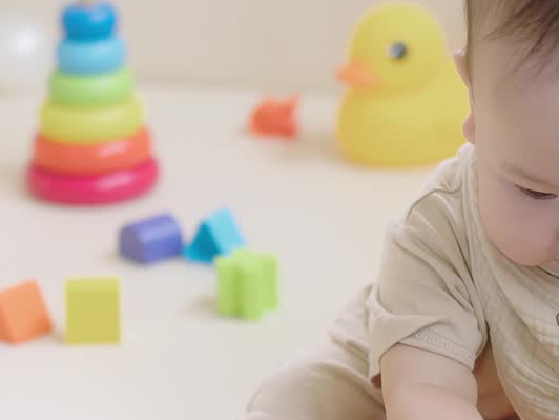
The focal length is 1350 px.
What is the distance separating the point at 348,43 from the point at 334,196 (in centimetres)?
46

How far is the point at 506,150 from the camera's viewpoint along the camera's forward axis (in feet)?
2.53

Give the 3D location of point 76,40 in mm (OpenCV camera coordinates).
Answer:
(-249, -207, 1649)

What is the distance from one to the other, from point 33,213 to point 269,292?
1.34 feet

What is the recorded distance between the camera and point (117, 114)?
1.65 metres

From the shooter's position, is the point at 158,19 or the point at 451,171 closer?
the point at 451,171

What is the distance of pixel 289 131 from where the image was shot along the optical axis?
1.94 metres

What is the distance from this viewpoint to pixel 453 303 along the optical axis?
875 mm

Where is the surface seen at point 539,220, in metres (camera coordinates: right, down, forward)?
(0.15, 0.01, 0.79)

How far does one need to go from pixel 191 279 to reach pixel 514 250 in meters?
0.68

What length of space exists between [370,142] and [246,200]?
0.66 feet

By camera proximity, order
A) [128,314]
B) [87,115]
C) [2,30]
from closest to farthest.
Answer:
[128,314] → [87,115] → [2,30]

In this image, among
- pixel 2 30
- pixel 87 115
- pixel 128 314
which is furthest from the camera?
pixel 2 30

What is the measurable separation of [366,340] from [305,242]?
55cm

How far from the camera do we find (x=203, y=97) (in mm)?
2114

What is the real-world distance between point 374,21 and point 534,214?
3.40 feet

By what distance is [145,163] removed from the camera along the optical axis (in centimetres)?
170

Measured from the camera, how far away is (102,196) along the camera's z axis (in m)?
1.65

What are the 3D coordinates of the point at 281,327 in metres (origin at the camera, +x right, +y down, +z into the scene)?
(0.00, 0.12, 1.33)

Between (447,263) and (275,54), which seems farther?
(275,54)

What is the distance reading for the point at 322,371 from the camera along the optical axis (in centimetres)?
100

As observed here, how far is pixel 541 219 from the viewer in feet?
2.58

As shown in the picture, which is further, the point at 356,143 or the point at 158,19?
the point at 158,19
